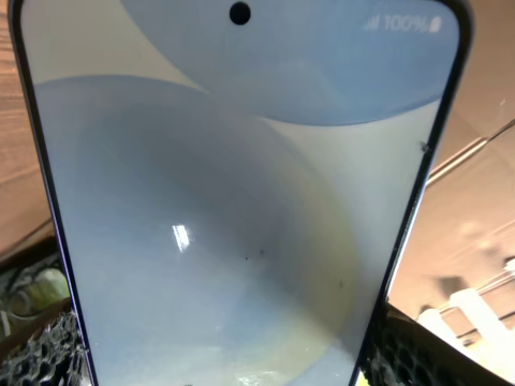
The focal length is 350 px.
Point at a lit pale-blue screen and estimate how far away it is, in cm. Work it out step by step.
Location: (241, 204)
Endpoints: (48, 193), (422, 193)
Size in the image = 422 - 48 = 374 px
Physical size ≈ 7.5 cm
Depth = focal length · physical size / size in the image = 350 · 7.5 / 374 = 7.0 cm
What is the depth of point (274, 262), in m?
0.078
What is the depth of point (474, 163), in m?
0.797
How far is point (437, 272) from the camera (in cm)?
90.7
